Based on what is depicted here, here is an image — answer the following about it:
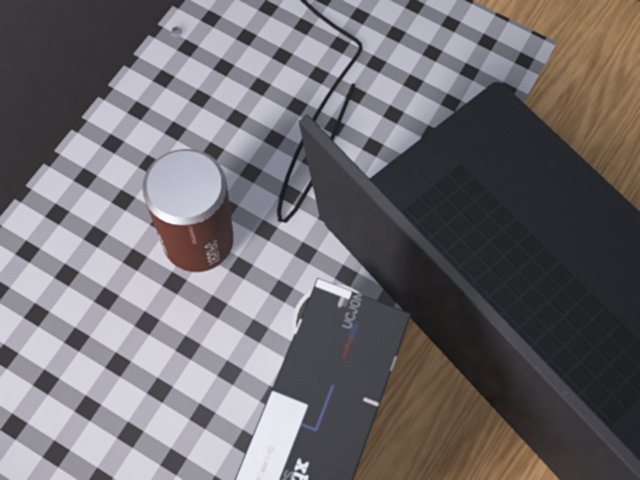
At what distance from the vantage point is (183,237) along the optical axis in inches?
24.58

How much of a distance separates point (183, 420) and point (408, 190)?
0.295 metres

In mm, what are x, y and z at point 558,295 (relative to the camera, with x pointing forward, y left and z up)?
(706, -218, -51)

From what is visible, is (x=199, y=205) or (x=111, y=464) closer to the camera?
(x=199, y=205)

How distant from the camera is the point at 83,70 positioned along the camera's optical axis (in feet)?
4.007

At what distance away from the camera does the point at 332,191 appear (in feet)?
1.933

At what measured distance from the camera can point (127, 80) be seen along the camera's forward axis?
78.0cm

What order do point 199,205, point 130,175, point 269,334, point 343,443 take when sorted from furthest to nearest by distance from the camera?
point 130,175 → point 269,334 → point 199,205 → point 343,443

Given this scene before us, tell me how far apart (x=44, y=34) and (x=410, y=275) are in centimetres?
75.5

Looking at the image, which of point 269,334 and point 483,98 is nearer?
point 269,334

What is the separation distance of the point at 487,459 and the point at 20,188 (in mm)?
909

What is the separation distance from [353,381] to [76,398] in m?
0.356

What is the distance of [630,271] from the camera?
0.720 metres

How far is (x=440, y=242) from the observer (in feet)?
2.360

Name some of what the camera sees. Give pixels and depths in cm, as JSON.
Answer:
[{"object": "laptop", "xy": [519, 259], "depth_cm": 71.7}]

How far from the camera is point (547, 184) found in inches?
29.48

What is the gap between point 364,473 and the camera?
65.3 centimetres

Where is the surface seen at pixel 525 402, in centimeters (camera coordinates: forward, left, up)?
(55.3, -14.7, -11.6)
